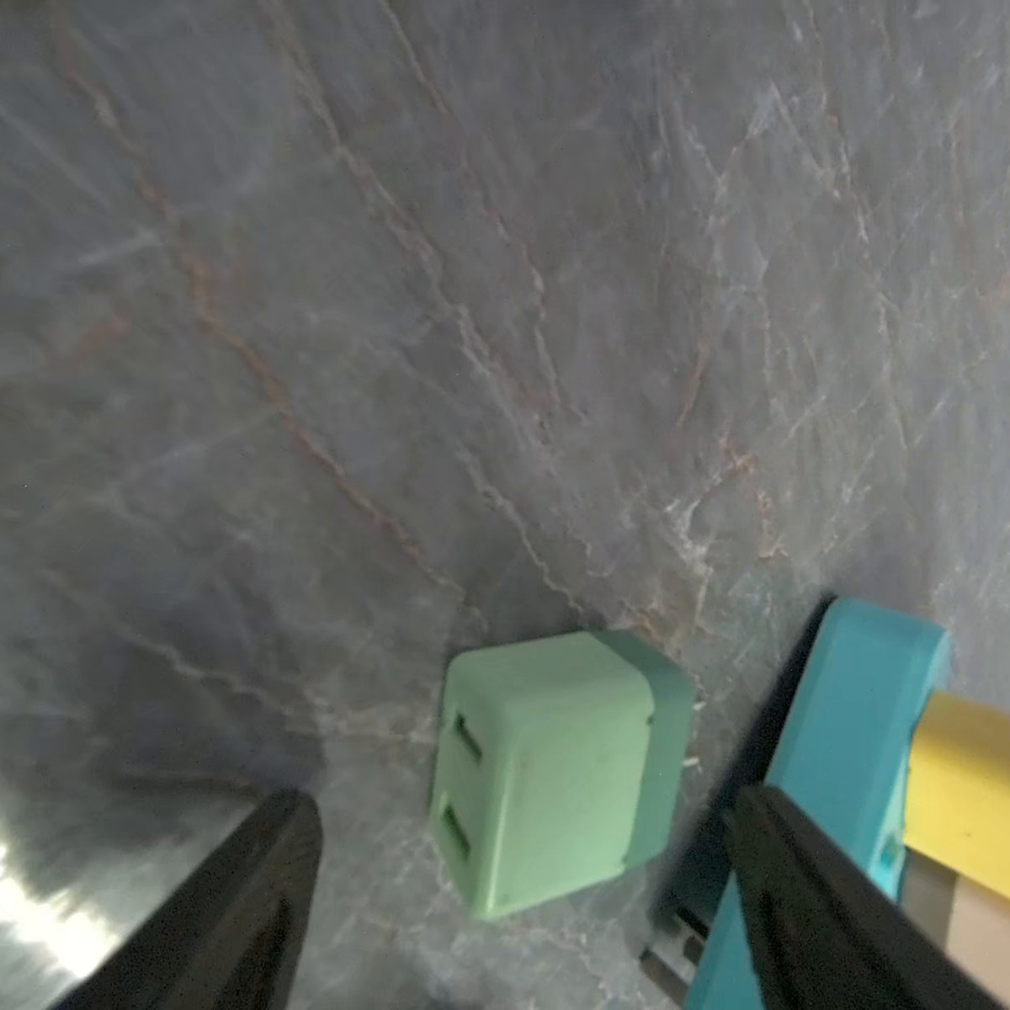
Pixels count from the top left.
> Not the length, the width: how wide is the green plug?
A gripper closing on the green plug needs an opening of about 52 millimeters.
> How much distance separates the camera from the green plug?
The distance between the lens and the green plug is 99 millimeters.
